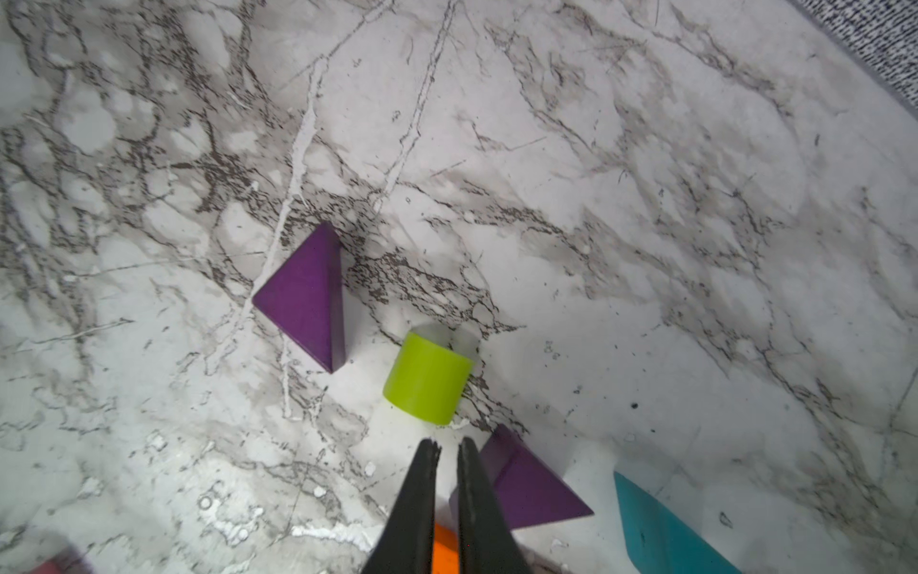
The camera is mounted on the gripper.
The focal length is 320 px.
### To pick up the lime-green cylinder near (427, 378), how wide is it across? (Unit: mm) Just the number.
33

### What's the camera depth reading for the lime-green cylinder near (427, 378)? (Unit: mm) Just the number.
139

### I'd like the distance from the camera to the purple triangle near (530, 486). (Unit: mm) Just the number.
130

